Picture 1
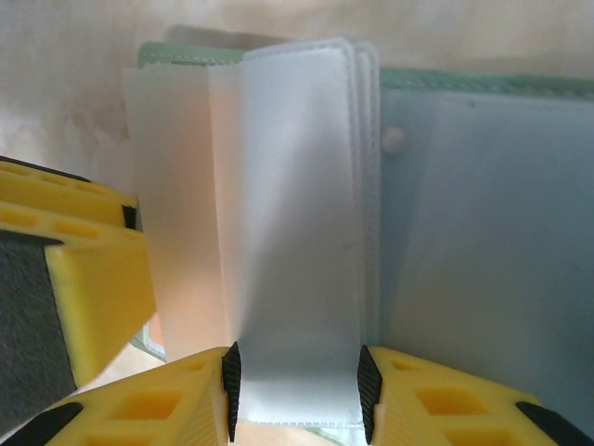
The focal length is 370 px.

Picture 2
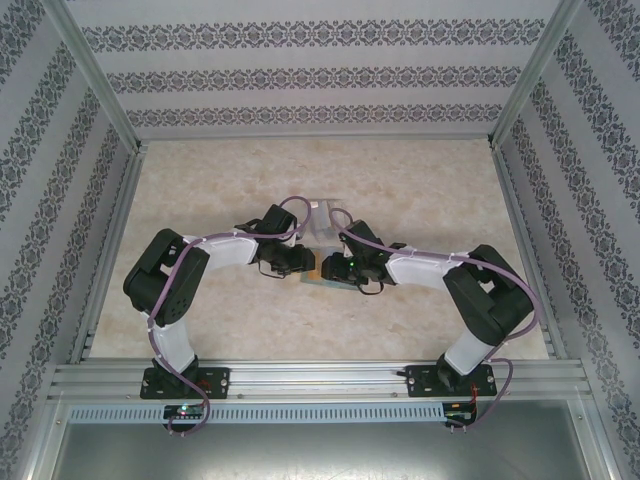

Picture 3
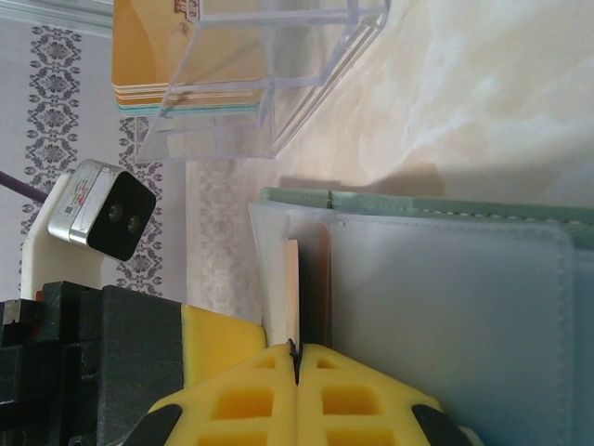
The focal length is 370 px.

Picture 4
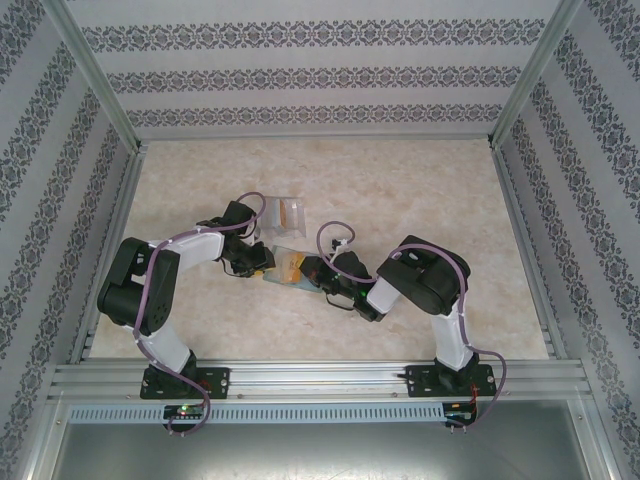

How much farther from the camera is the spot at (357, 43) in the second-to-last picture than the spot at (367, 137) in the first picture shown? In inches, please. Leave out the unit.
0.9
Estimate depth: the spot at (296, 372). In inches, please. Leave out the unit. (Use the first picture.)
4.0
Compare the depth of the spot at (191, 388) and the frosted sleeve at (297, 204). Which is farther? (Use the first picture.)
frosted sleeve at (297, 204)
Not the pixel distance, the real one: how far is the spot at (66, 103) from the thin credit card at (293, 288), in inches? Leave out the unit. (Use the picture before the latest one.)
26.1
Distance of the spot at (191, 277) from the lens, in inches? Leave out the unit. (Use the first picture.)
4.6
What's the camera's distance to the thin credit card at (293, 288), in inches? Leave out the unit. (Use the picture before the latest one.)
4.0
